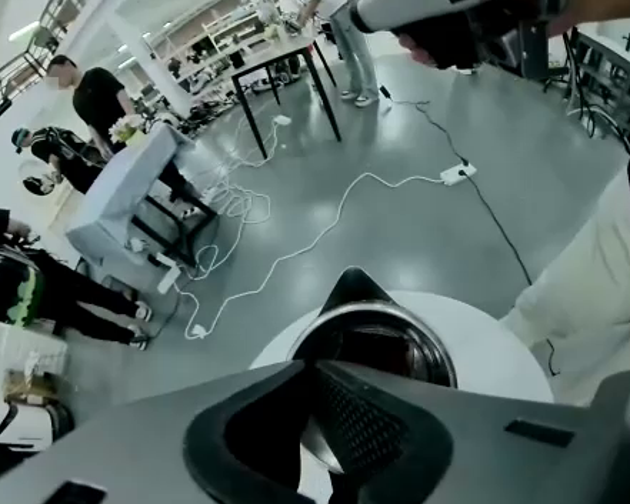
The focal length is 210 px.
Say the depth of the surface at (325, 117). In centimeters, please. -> 201.7
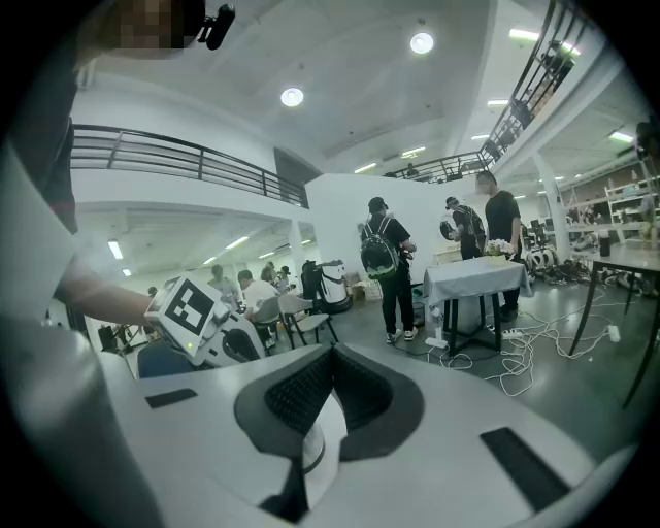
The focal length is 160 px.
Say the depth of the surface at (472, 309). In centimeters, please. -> 166.8
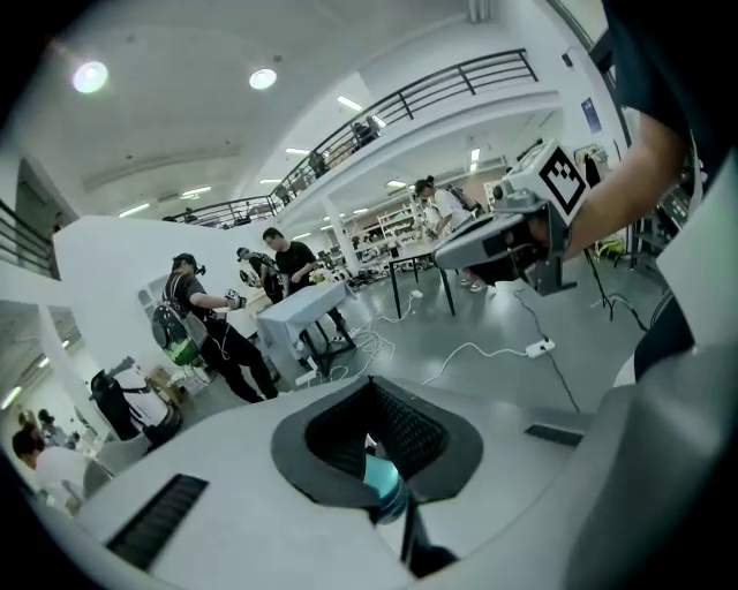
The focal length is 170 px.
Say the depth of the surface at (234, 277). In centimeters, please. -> 331.0
